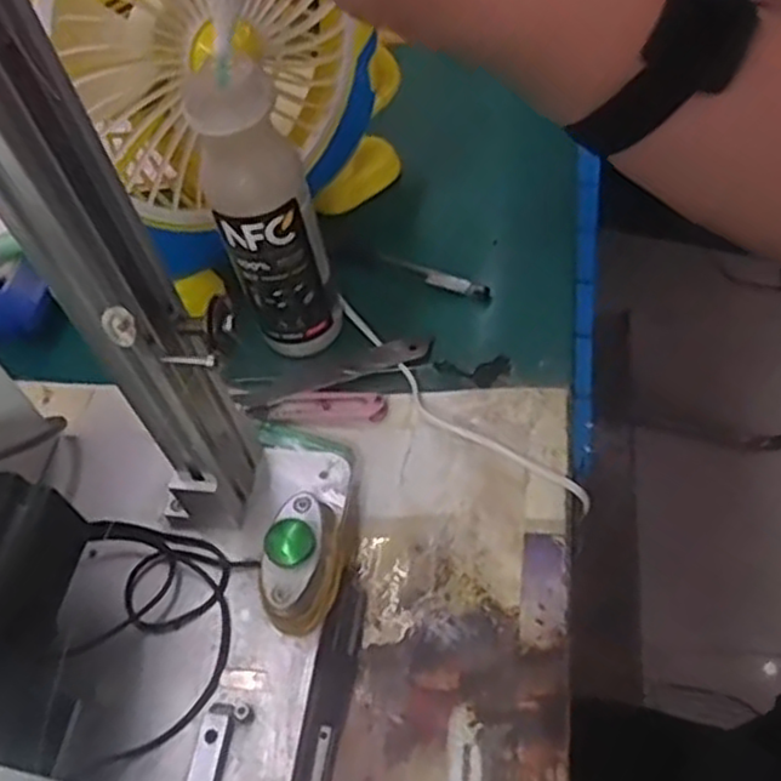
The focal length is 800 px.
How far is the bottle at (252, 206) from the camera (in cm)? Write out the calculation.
Opposite edges: (213, 61), (310, 356)
Real size ≈ 16.6 cm
Apparent size = √((310 - 213)² + (356 - 61)²) = 311 px
Distance from the camera = focal length · real size / apparent size = 800 · 16.6 / 311 = 42.7 cm
